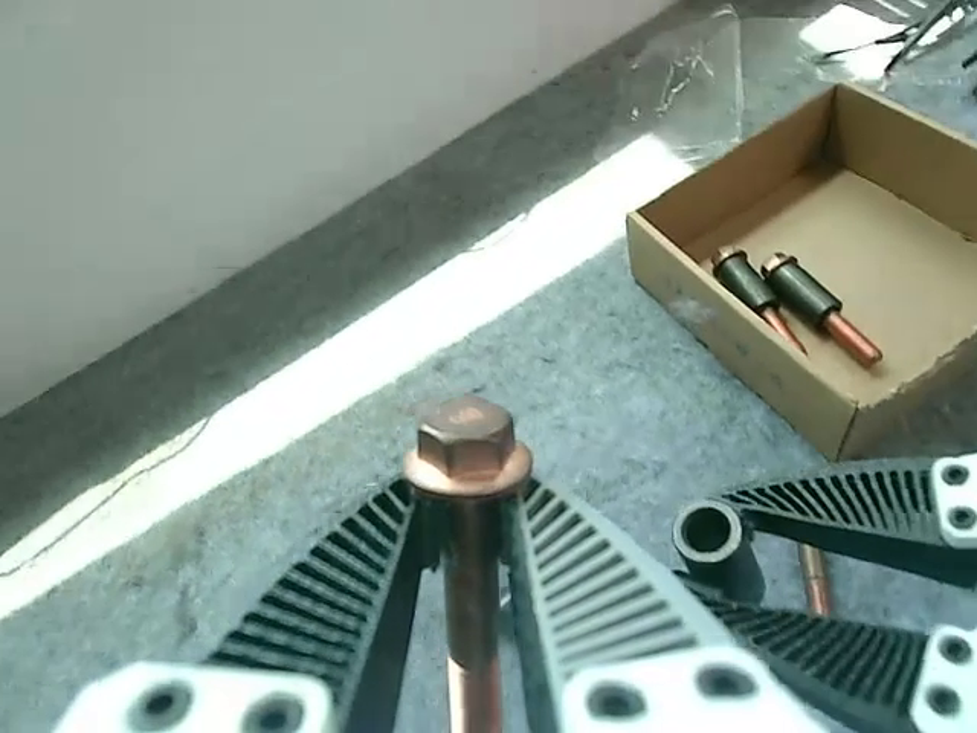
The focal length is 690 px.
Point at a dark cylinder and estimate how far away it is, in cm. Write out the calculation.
Pixel: (710, 538)
Edges: (689, 571), (749, 541)
Span in the image = √((749 − 689)² + (571 − 541)²) = 67 px
Actual span ≈ 1.7 cm
Distance = focal length × actual span ÷ span in the image = 690 × 1.7 ÷ 67 = 17.5 cm
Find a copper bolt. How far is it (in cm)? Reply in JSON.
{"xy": [469, 461], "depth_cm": 11.4}
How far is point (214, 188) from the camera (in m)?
0.460
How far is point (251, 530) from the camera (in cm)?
37.4
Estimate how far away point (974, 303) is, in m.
0.342
